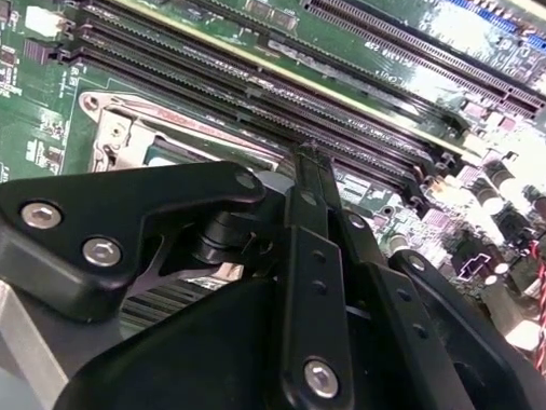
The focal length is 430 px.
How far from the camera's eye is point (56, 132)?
0.168 m

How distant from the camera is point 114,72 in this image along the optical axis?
14.9cm

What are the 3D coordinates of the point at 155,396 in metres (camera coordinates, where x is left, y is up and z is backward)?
(0.016, -0.026, -0.059)

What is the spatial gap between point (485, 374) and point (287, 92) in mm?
105

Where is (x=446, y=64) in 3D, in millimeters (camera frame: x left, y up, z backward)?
(-58, 47, -140)

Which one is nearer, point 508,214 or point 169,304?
point 508,214

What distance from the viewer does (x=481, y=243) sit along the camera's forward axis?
181mm

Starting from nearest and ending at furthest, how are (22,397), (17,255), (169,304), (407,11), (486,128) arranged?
(17,255)
(407,11)
(486,128)
(22,397)
(169,304)

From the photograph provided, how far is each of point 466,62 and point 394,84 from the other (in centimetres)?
2.4

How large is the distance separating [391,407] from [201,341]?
35mm

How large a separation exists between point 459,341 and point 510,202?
3.79 inches

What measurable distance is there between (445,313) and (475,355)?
0.040ft

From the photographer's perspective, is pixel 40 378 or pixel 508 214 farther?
pixel 508 214

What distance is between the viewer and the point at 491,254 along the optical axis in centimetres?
18.1

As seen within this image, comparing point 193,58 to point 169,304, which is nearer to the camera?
point 193,58

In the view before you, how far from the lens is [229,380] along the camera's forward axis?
0.218 ft

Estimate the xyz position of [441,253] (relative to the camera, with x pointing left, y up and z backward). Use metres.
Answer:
(-0.076, -0.021, -0.192)

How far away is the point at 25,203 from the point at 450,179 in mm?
134

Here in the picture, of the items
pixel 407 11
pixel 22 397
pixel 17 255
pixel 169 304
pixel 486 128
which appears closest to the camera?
pixel 17 255

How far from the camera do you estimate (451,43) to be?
0.142 meters

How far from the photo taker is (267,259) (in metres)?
0.107

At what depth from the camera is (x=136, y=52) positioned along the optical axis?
0.145 m

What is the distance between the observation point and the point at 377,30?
0.133 m
